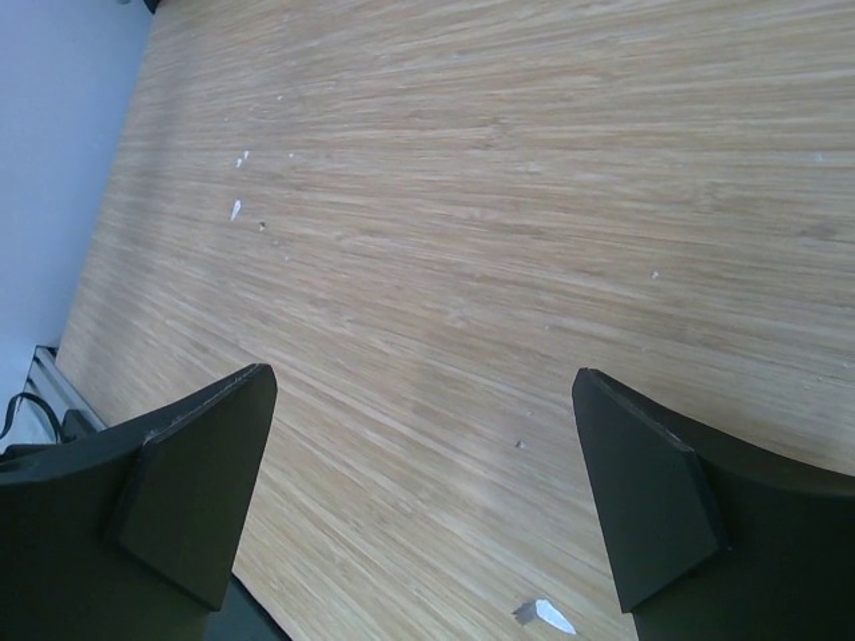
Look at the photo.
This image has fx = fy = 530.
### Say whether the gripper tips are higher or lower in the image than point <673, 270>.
lower

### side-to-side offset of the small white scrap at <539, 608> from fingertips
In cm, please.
right by 4.3 cm

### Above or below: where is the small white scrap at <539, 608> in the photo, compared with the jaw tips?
below

